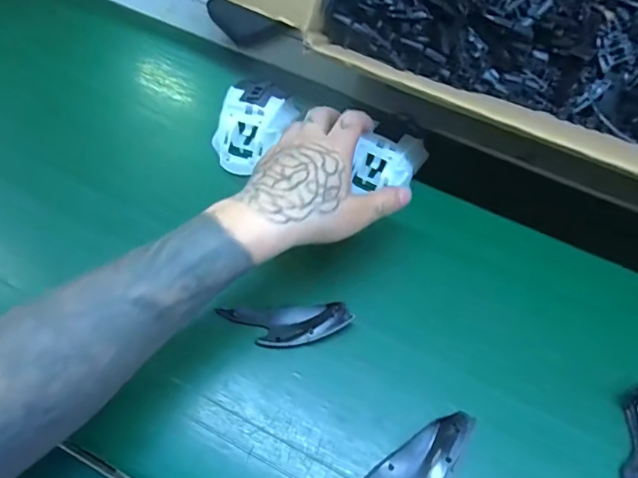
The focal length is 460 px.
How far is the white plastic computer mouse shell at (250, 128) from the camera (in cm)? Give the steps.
Opposite edges: (282, 91), (220, 165)
Real span ≈ 9.3 cm
Span in the image = √((282 − 220)² + (165 − 91)²) = 97 px
Distance = focal length × real span / span in the image = 460 × 9.3 / 97 = 44.1 cm
